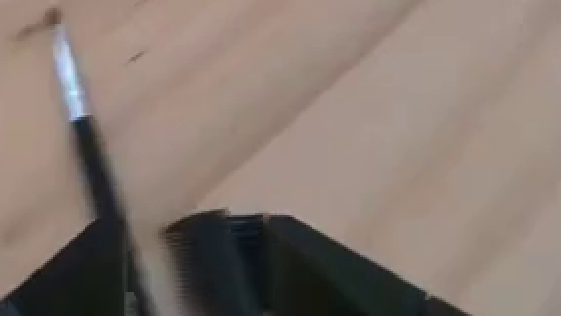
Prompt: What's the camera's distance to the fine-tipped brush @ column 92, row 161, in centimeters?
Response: 14.3 cm

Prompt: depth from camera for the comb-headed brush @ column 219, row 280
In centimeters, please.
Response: 13.5 cm

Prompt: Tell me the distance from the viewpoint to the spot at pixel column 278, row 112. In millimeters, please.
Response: 163 mm

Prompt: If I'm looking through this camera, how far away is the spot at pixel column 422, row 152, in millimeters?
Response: 167 mm

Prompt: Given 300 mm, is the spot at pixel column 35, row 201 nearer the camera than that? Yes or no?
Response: yes

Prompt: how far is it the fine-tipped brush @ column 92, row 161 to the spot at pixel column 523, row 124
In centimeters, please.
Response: 10.7 cm

